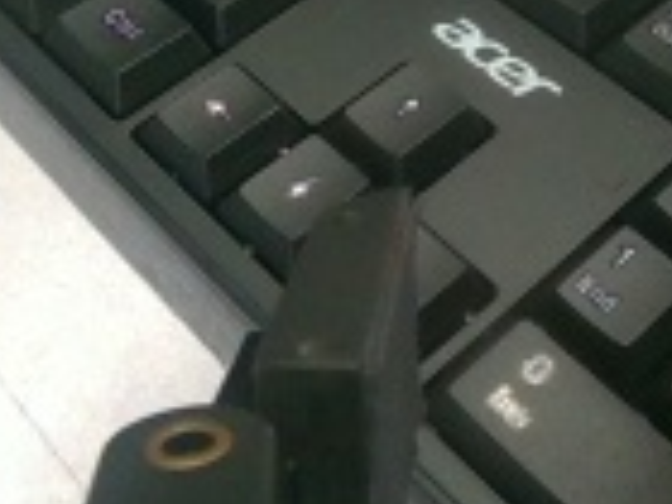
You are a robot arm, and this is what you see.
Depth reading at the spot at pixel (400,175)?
0.144 meters.
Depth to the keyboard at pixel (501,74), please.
0.154 meters.
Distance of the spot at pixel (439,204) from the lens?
0.143 meters.
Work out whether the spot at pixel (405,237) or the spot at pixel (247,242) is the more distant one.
The spot at pixel (247,242).
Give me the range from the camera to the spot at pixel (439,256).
0.136 meters.
